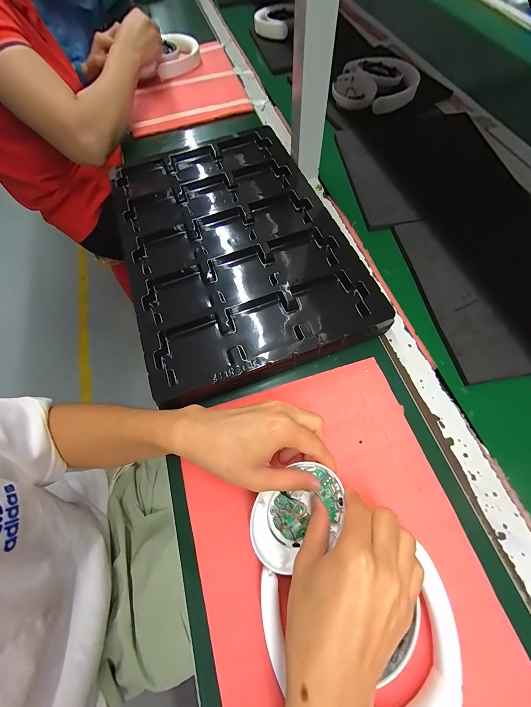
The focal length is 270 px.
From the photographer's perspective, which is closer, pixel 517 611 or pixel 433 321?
pixel 517 611

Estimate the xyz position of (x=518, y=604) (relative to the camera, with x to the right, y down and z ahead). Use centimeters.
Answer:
(22.5, 22.4, 23.9)

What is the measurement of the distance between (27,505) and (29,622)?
0.303 feet

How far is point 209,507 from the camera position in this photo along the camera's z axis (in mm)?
285

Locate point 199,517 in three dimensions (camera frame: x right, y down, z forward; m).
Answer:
(-0.068, 0.170, 0.280)

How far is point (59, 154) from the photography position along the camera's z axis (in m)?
0.567

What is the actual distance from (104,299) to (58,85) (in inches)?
35.85

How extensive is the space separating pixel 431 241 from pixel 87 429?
531 mm

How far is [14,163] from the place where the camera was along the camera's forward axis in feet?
1.973

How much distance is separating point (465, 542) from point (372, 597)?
0.471ft

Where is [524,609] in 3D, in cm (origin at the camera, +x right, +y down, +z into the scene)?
(22.9, 22.7, 23.9)

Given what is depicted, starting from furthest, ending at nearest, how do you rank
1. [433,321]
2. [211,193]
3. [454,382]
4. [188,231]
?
[211,193], [188,231], [433,321], [454,382]

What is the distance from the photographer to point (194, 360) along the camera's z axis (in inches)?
13.33

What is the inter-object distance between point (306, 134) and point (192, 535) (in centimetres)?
56.0

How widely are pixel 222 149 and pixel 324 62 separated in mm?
215

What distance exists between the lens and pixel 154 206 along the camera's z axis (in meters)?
0.459

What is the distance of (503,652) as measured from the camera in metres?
0.222

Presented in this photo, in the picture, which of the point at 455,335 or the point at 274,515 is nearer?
the point at 274,515

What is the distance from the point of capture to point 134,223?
0.447 metres

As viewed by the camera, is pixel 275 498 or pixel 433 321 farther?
pixel 433 321

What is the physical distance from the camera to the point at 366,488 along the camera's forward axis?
278mm

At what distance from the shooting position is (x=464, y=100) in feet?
1.840

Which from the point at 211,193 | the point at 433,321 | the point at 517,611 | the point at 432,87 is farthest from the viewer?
the point at 432,87
